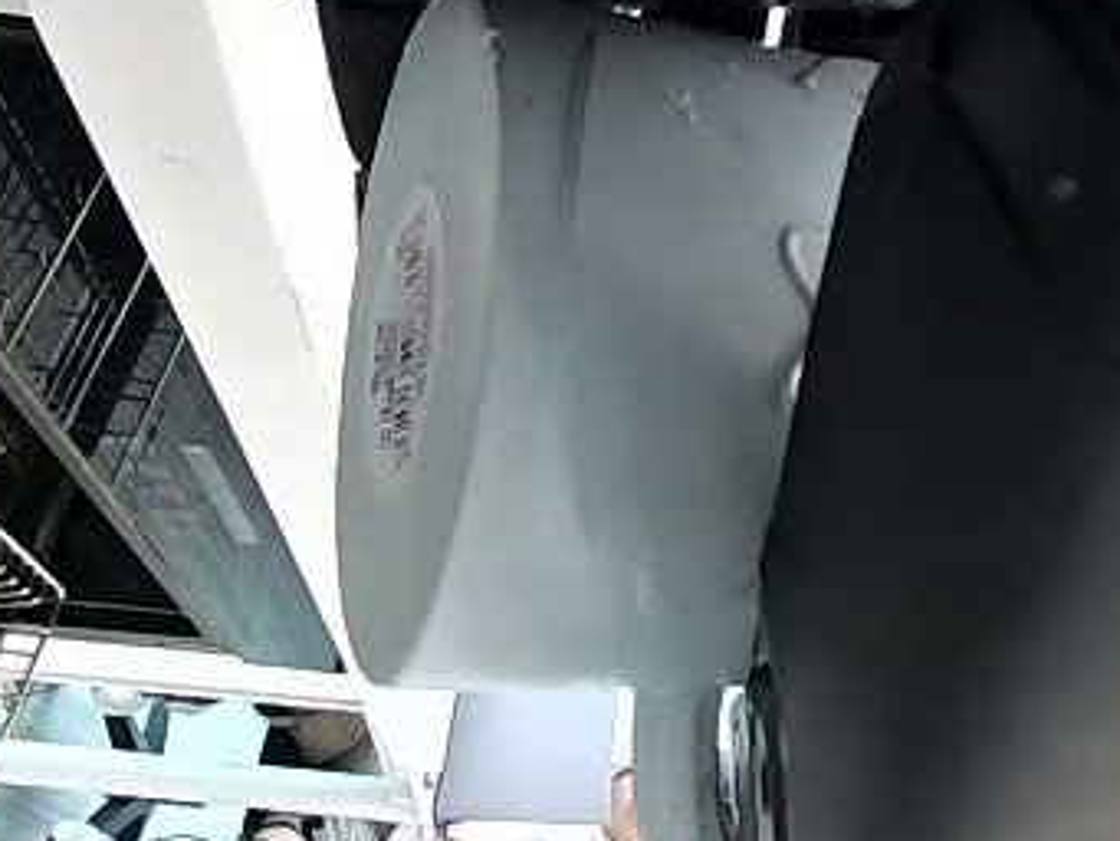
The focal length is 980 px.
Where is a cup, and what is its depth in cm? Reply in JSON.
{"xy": [586, 346], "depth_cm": 7.3}
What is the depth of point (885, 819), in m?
0.065
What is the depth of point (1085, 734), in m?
0.056
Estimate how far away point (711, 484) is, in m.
0.076
